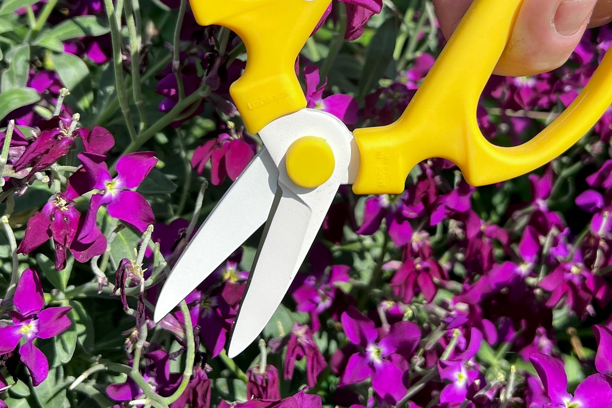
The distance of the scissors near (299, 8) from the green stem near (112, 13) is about 5.1 cm.
